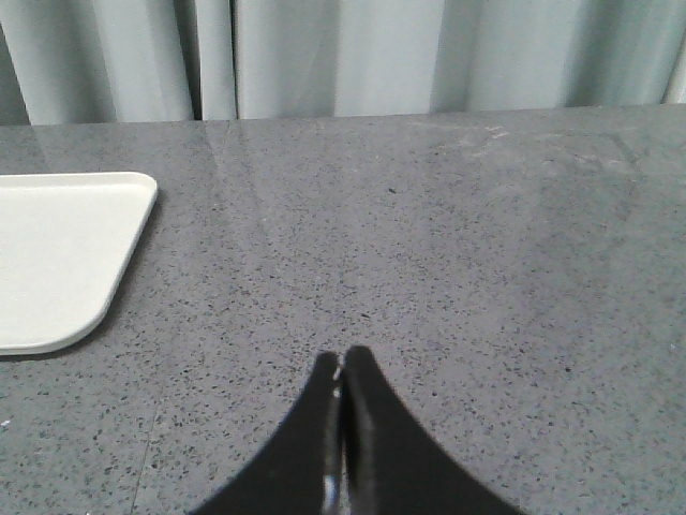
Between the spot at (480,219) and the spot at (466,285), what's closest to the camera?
spot at (466,285)
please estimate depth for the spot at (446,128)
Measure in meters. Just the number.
0.615
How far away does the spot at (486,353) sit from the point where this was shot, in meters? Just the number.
0.320
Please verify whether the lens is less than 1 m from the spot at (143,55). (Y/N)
Y
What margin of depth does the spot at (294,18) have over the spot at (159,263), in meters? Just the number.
0.190
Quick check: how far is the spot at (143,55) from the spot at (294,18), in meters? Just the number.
0.173
